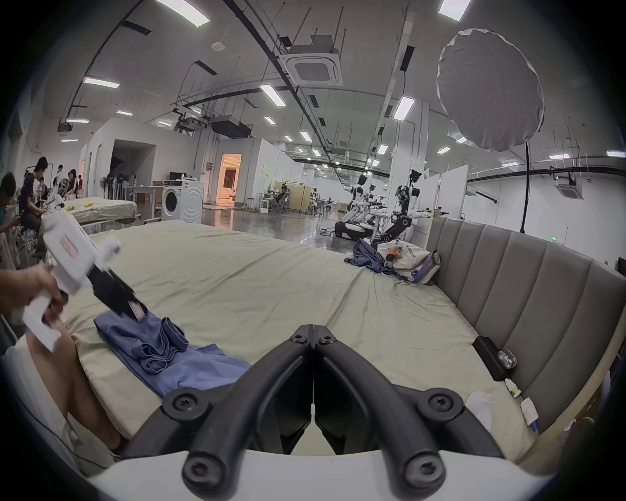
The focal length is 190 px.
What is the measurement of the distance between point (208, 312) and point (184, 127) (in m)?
8.85

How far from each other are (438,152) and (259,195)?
305.04 inches

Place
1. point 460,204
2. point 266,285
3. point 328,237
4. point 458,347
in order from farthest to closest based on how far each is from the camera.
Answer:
point 328,237 > point 460,204 > point 266,285 > point 458,347

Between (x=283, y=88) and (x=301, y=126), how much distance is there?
3376 millimetres

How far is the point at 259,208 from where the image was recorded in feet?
22.56

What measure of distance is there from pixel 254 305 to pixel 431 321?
537 millimetres

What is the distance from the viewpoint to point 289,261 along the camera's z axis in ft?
2.73

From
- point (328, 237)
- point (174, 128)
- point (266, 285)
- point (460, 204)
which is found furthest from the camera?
point (174, 128)

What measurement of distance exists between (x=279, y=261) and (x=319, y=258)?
0.757ft

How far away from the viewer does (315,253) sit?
102.3 cm

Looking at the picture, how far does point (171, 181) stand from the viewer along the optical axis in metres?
2.45

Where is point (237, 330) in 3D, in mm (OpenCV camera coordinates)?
(-163, 173, 355)

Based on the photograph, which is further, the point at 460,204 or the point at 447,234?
the point at 460,204

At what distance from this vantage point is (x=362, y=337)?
405 mm

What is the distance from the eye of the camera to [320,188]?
25.808 feet

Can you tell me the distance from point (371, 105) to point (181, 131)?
782.1 centimetres

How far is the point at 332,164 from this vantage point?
750.7cm

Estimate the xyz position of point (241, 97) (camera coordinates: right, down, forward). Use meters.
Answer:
(-2.835, -6.086, 5.327)

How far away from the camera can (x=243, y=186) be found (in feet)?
23.14

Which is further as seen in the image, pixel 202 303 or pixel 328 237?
pixel 328 237

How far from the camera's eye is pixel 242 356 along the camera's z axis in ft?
0.96

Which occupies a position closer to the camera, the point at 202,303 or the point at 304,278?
the point at 202,303

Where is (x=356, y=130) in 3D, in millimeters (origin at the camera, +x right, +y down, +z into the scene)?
(1935, -5286, 6959)
